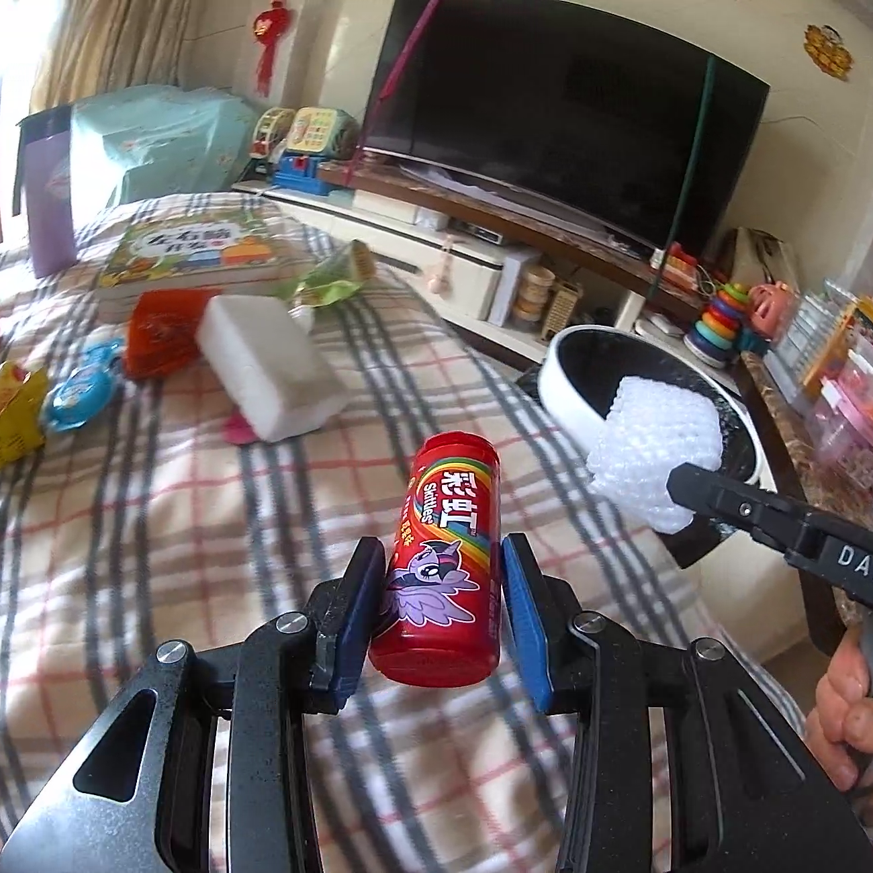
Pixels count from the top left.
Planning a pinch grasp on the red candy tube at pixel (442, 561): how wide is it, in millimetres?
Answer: Somewhere near 31 mm.
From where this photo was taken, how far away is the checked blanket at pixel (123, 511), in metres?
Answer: Around 0.14 m.
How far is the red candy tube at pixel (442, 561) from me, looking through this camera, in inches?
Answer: Estimated at 4 in.
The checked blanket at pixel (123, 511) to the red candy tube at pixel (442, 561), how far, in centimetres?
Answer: The distance is about 15 cm.
